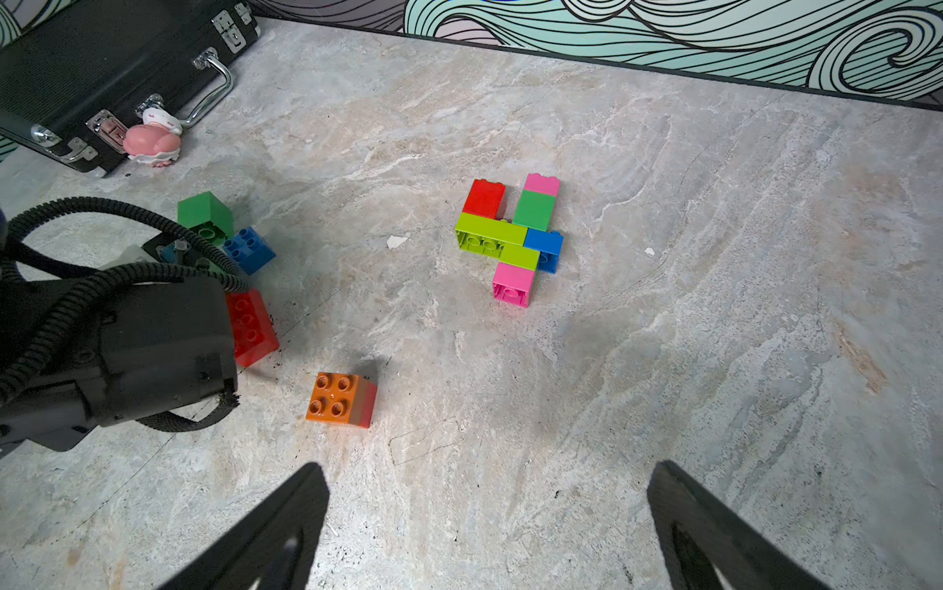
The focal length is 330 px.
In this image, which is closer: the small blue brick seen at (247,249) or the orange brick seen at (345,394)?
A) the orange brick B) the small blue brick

A

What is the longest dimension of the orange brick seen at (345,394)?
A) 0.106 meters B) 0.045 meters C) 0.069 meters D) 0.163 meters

B

